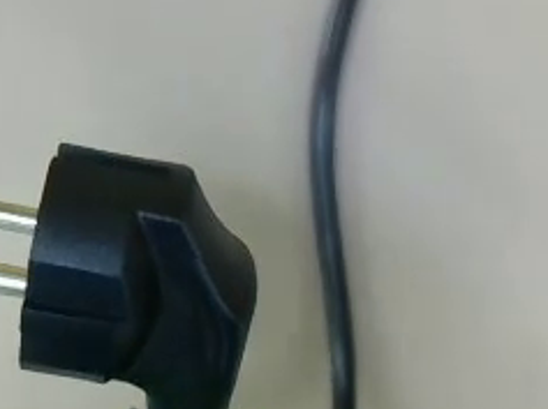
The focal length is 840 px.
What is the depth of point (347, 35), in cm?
22.1
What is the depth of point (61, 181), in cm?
11.5
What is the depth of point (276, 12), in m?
0.224
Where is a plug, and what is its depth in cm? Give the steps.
Position in the image: (137, 285)
Edge pixels: (62, 375), (211, 211)
Size in pixels = √((211 − 62)² + (375 − 211)²) = 222 px
Real size ≈ 3.2 cm
Distance from the camera = focal length × real size / size in pixels = 840 × 3.2 / 222 = 12.1 cm
